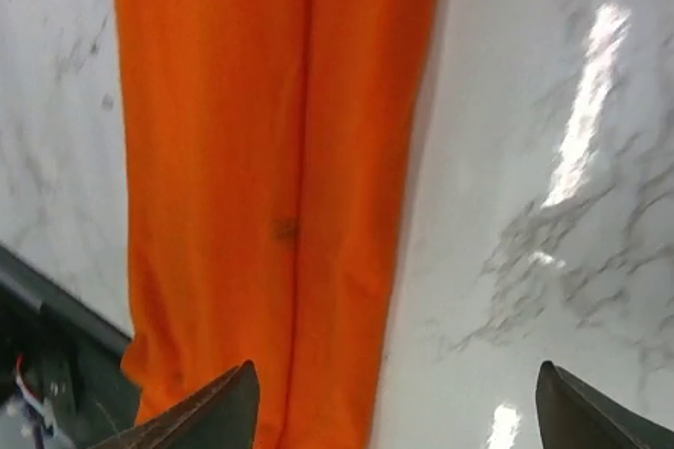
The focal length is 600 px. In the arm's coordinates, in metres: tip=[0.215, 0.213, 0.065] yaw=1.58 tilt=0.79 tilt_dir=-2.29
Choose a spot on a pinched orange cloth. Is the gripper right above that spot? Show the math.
Pinched orange cloth: pixel (273, 44)
Going straight down, the gripper lands at: (502, 310)
Error right in the picture: about -0.090 m
Error up in the picture: about 0.080 m
Picture right, in the arm's axes = (cos(yaw), sin(yaw)) = (cos(1.58), sin(1.58)) = (-0.009, 1.000)
Picture up, in the arm's axes = (-sin(yaw), cos(yaw)) = (-1.000, -0.009)
Move = error right * picture right + error up * picture up = -0.090 * (-0.009, 1.000) + 0.080 * (-1.000, -0.009) = (-0.079, -0.091) m
Goal = tip + move = (0.215, 0.213) + (-0.079, -0.091) = (0.136, 0.122) m
Length of the move = sqrt((-0.079)^2 + (-0.091)^2) = 0.121 m
Lined up (within 0.02 m)? 0.121 >= 0.02, so no
